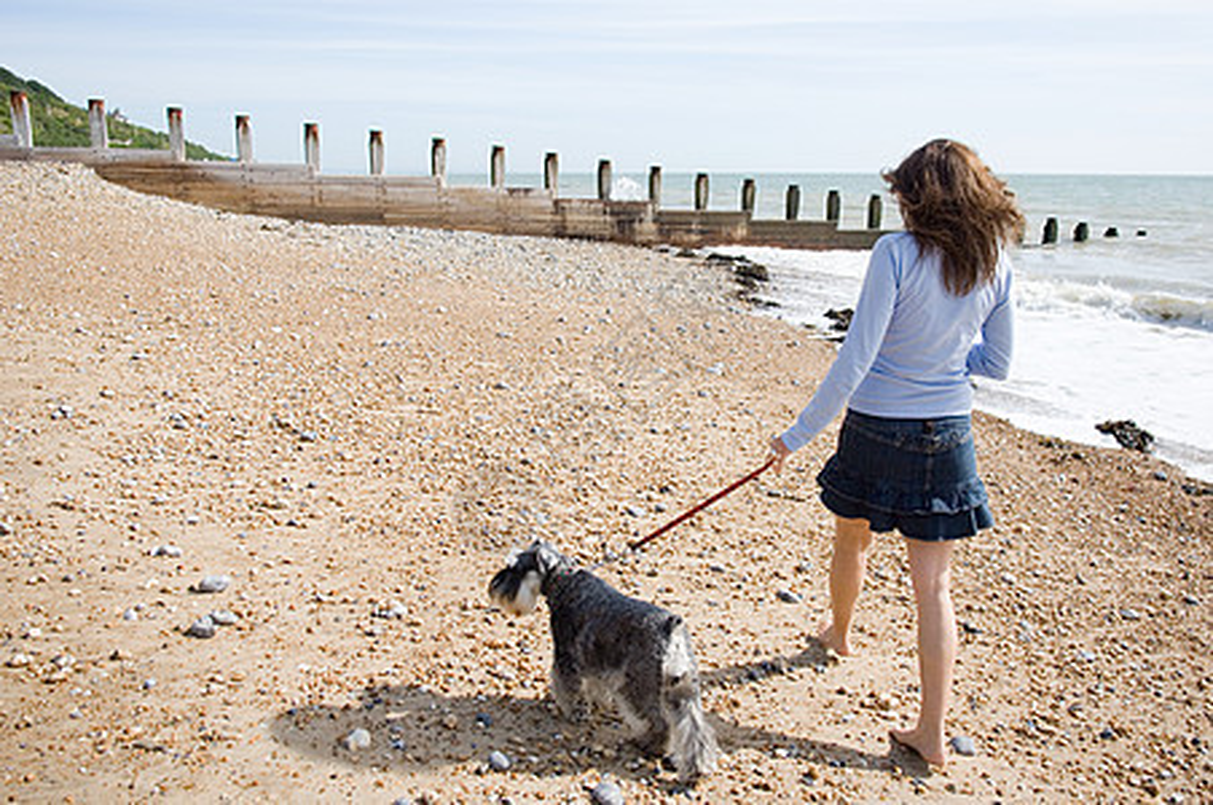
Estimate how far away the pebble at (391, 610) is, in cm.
452.0
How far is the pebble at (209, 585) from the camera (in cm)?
448.8
